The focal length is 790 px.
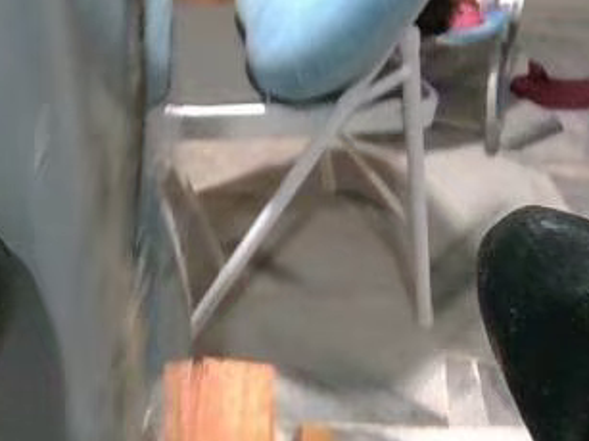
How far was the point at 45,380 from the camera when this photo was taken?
0.349ft

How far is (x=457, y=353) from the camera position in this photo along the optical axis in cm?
117.0

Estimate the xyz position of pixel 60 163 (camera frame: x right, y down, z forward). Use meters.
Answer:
(-0.029, -0.007, 0.093)

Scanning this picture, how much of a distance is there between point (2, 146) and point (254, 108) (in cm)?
82.7

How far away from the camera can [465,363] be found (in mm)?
1157

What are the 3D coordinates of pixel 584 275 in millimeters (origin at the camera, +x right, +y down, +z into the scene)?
(30, 6, 85)

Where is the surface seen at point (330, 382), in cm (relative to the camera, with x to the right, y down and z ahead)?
(4.9, 22.5, 109.5)

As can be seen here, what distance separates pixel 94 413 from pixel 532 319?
0.07m

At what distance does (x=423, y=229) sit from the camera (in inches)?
42.62

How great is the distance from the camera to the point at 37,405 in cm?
10.8

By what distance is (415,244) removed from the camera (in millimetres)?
1103

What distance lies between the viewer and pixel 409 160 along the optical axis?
101.2 centimetres

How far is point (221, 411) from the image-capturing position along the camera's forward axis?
0.81m

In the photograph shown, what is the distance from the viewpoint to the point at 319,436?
3.079 feet
